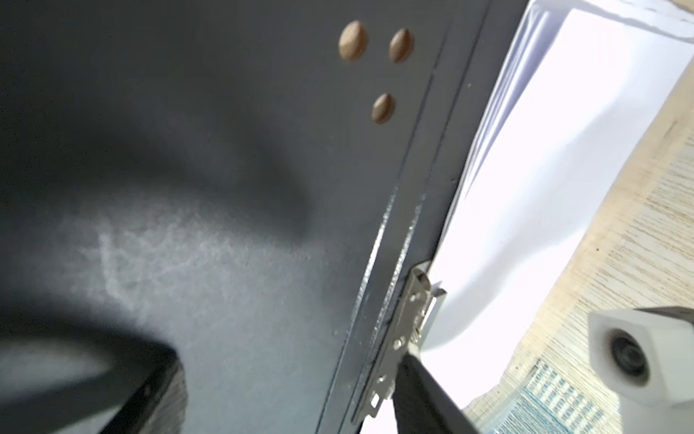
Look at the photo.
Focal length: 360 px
Input: Please report the distance between the lens and the metal clip at (411, 321). Give it in metres.
Output: 0.160
Input: Tell me how far into the scene the spot at pixel (245, 43) sits, measured from the camera. Give it in metres.
Output: 0.063
Input: Can you tell how far the spot at pixel (235, 251) is from the camera? Give it in metres.
Output: 0.088
